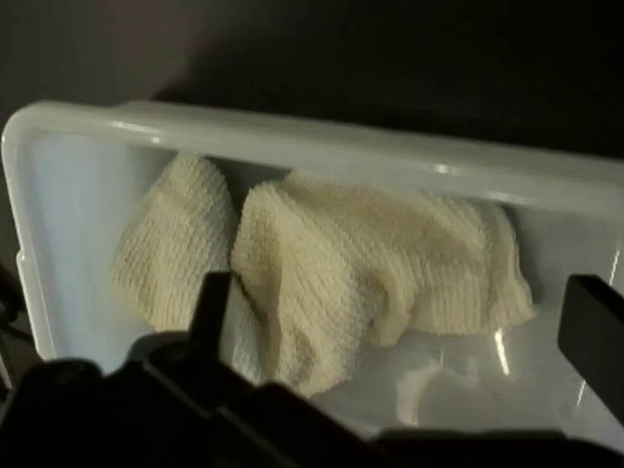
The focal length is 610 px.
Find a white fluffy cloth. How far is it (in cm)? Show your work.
Pixel: (368, 262)
Edges: (116, 255), (529, 319)
Size in the image = √((529 − 116)² + (319 − 255)²) = 418 px
Actual size ≈ 24.2 cm
Distance = focal length × actual size / size in the image = 610 × 24.2 / 418 = 35.3 cm
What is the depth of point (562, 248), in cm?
33.4
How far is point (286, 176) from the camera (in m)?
0.37
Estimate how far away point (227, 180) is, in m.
0.39
